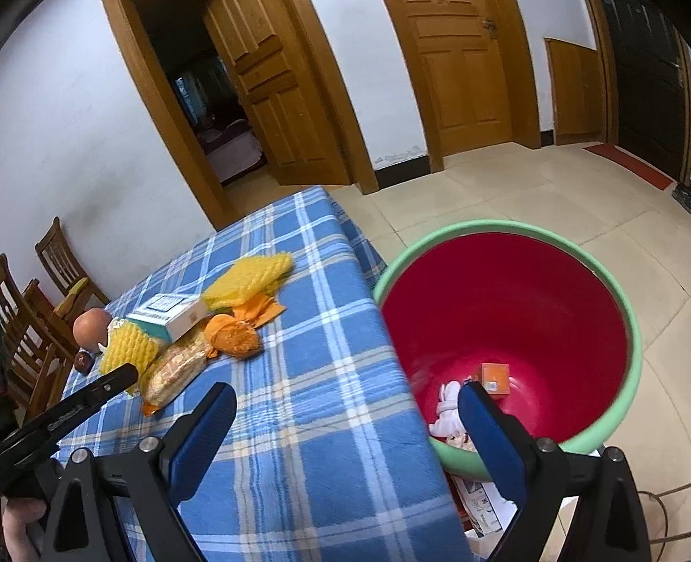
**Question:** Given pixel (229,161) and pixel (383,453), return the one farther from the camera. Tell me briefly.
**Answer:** That's pixel (229,161).

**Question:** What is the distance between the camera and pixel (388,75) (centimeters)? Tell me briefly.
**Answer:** Approximately 122.2cm.

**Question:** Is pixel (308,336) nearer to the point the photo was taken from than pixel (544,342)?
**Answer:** yep

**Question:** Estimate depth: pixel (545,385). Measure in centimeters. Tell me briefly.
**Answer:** Somewhere near 30.9cm.

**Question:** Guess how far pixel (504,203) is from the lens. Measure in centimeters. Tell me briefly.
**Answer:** 119.7cm or so.

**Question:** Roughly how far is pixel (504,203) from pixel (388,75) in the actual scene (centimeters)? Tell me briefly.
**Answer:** About 89.2cm apart.

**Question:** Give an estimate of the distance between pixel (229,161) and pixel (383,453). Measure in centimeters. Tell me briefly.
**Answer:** ~345.4cm

